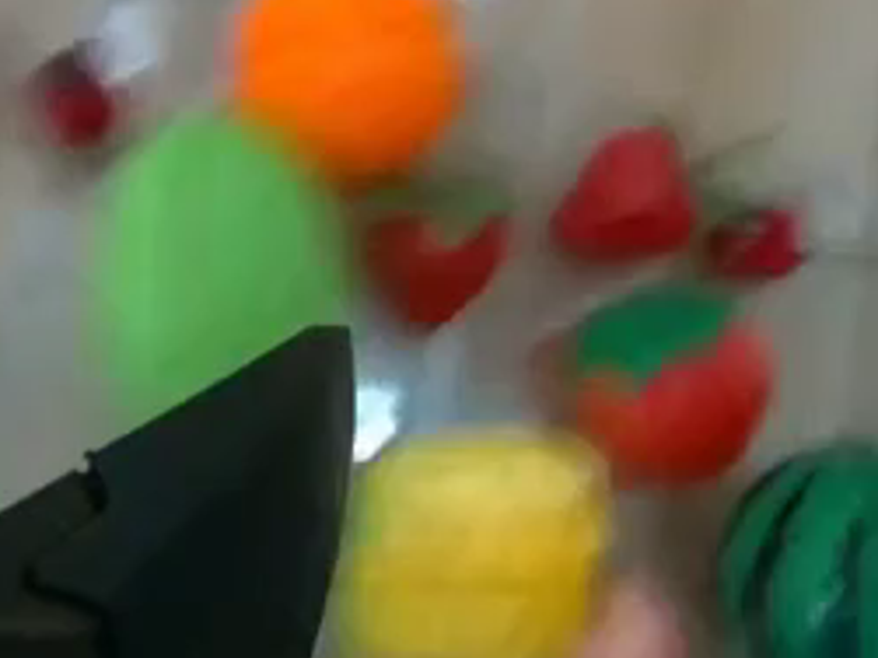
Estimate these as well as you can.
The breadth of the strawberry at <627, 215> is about 1.2 inches.
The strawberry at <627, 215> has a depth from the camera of 10.8 inches.
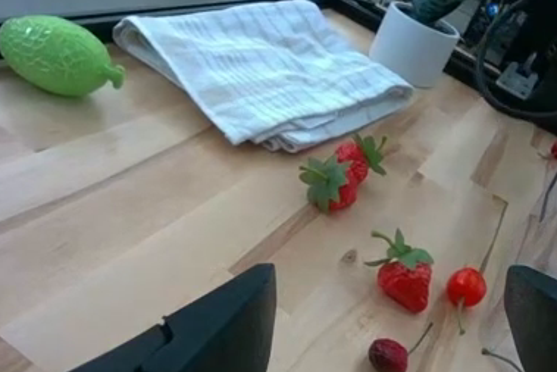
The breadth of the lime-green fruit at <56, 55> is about 1.8 inches.
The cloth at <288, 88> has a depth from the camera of 15.9 inches.
